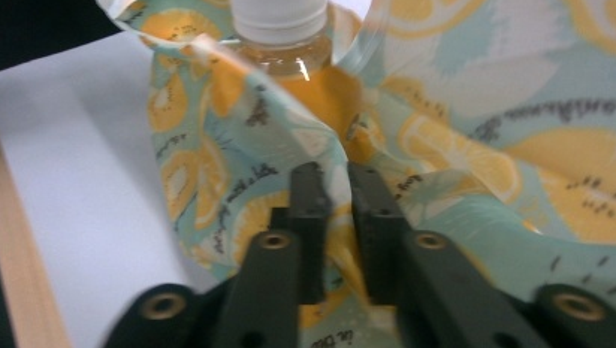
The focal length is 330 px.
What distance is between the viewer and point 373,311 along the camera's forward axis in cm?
8.3

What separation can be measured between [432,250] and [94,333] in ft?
0.70

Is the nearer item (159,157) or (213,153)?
(213,153)

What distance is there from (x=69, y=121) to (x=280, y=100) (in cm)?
29.9

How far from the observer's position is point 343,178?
0.311 feet

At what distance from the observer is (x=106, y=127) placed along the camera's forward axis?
0.983 feet

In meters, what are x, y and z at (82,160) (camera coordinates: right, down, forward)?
(-0.194, -0.012, 0.276)

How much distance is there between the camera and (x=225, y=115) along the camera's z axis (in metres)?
0.13

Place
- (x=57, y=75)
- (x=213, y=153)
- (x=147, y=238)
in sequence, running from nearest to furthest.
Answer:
(x=213, y=153) → (x=147, y=238) → (x=57, y=75)

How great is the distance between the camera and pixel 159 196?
0.25 metres

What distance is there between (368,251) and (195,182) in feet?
0.45

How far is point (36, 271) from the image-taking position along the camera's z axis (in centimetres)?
22.0

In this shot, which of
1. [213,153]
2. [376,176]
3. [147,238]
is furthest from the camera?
[147,238]

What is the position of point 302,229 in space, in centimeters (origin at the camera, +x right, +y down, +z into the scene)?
(-0.1, 1.3, 7.6)

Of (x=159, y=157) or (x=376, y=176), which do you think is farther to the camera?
(x=159, y=157)

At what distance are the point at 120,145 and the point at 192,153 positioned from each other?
0.14 meters

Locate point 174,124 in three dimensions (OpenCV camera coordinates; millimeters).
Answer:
(-84, -31, 203)

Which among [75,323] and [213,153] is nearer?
[213,153]

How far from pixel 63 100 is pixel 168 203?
220mm

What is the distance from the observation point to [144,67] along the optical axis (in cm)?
35.5

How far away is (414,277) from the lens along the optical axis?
0.06m

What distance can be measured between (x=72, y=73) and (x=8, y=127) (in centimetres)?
8.7

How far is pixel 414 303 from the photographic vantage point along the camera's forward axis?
0.07 metres
